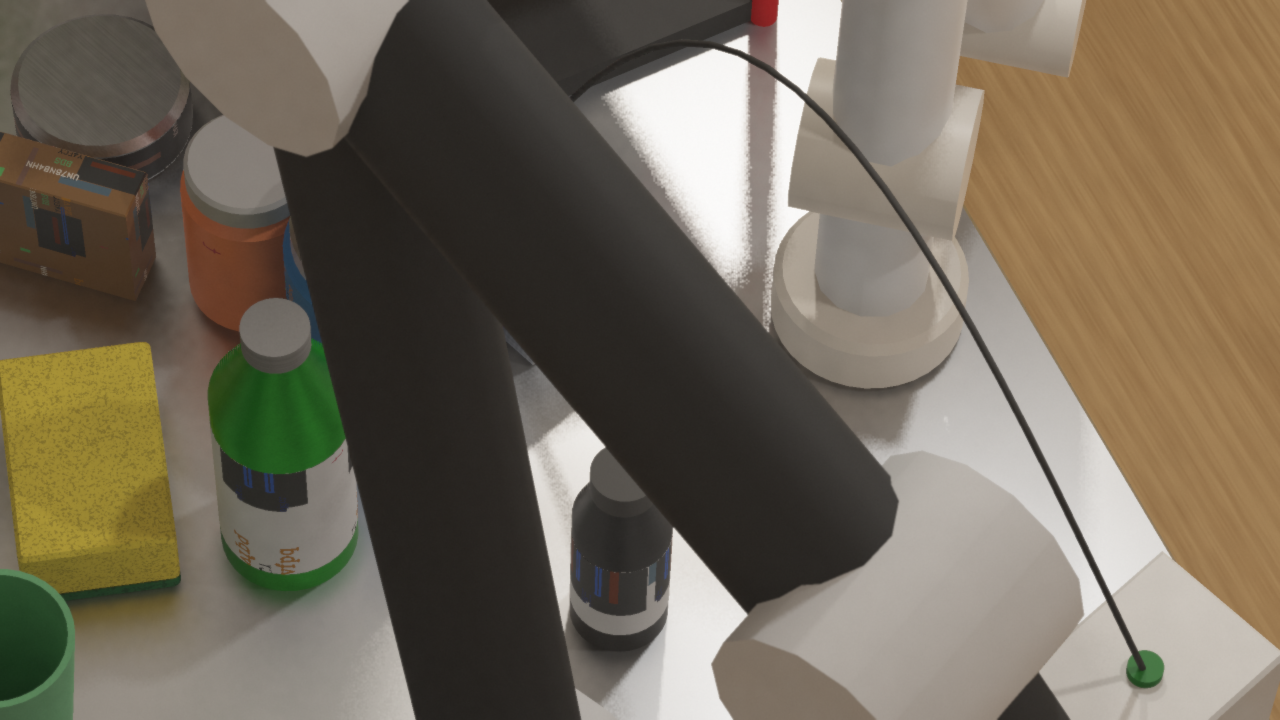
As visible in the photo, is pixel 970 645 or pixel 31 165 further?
pixel 31 165

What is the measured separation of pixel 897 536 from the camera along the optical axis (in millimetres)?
1486

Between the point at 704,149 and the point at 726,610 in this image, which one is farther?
the point at 704,149

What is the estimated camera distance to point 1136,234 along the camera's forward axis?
3170 mm

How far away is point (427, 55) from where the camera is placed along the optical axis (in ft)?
4.89

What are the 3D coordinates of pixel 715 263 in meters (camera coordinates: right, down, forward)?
(0.036, -0.046, 2.198)

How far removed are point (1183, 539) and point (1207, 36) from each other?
1.362 feet

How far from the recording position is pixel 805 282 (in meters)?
2.15

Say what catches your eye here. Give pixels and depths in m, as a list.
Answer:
- bottle (618, 560): 2.015 m
- sponge (88, 471): 2.079 m

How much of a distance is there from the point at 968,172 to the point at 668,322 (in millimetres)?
621

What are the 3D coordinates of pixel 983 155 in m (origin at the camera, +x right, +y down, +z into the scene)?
(0.237, -0.141, 3.203)

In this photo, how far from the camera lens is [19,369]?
2108mm

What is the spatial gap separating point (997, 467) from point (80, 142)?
45.6 centimetres

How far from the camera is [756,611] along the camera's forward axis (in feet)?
4.90

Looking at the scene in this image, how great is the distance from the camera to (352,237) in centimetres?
158.0

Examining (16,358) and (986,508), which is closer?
(986,508)

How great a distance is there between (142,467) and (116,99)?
0.687 ft

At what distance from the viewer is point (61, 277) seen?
2181 millimetres
